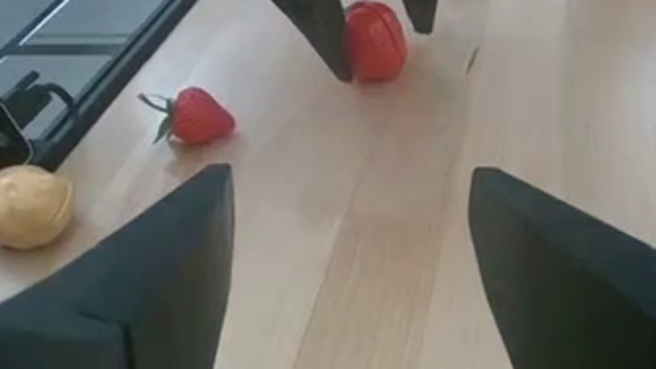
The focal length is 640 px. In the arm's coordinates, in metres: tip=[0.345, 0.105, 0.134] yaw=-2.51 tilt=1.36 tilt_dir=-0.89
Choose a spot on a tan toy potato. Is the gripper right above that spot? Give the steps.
Tan toy potato: pixel (22, 199)
Where the gripper would land: below the picture
Offset right in the picture: about -0.177 m
Offset up in the picture: about 0.157 m
Picture right, in the arm's axes = (cos(yaw), sin(yaw)) = (cos(-2.51), sin(-2.51)) = (-0.807, -0.590)
Picture up, in the arm's axes = (-sin(yaw), cos(yaw)) = (0.590, -0.807)
Move = offset right * picture right + offset up * picture up = -0.177 * (-0.807, -0.590) + 0.157 * (0.590, -0.807) = (0.235, -0.022) m
Goal = tip + move = (0.345, 0.105) + (0.235, -0.022) = (0.580, 0.083) m
Distance to move = sqrt(0.235^2 + (-0.022)^2) = 0.236 m
Lined up (within 0.02 m)? 0.236 >= 0.02, so no
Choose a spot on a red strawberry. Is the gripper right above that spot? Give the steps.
Red strawberry: pixel (197, 122)
Where the gripper would land: below the picture
Offset right in the picture: about -0.097 m
Offset up in the picture: about 0.215 m
Picture right, in the arm's axes = (cos(yaw), sin(yaw)) = (cos(-2.51), sin(-2.51)) = (-0.807, -0.590)
Picture up, in the arm's axes = (-sin(yaw), cos(yaw)) = (0.590, -0.807)
Move = offset right * picture right + offset up * picture up = -0.097 * (-0.807, -0.590) + 0.215 * (0.590, -0.807) = (0.205, -0.116) m
Goal = tip + move = (0.345, 0.105) + (0.205, -0.116) = (0.550, -0.011) m
Distance to move = sqrt(0.205^2 + (-0.116)^2) = 0.236 m
Lined up (within 0.02 m)? 0.236 >= 0.02, so no
